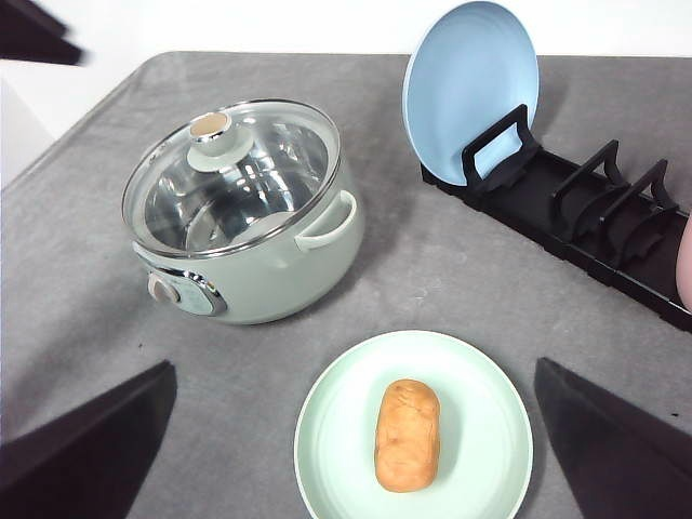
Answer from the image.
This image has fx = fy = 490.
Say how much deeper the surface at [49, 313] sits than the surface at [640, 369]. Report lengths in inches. 8
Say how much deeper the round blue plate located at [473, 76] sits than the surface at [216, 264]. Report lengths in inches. 5
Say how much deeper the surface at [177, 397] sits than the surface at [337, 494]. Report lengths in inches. 4
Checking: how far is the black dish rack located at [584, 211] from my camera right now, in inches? 20
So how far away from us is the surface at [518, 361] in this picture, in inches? 18
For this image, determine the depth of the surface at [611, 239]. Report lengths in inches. 20
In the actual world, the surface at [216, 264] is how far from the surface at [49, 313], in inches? 13
